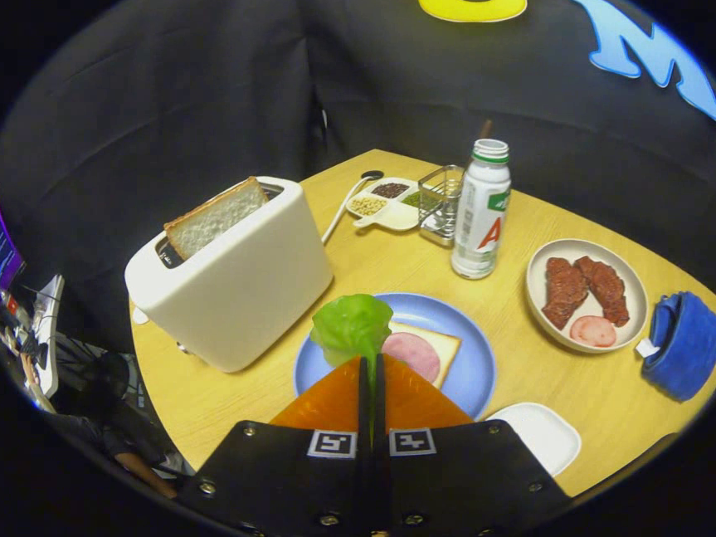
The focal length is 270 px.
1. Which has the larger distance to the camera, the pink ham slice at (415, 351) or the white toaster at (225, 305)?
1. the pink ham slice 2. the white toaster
1. the pink ham slice
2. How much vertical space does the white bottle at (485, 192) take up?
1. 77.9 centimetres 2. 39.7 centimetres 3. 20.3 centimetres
3. 20.3 centimetres
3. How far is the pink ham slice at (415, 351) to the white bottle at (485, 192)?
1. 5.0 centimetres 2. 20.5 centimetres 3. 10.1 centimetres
2. 20.5 centimetres
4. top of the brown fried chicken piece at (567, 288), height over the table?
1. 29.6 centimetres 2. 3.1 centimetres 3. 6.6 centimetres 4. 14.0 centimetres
2. 3.1 centimetres
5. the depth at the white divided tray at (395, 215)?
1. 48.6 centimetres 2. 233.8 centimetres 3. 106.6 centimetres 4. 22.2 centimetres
1. 48.6 centimetres
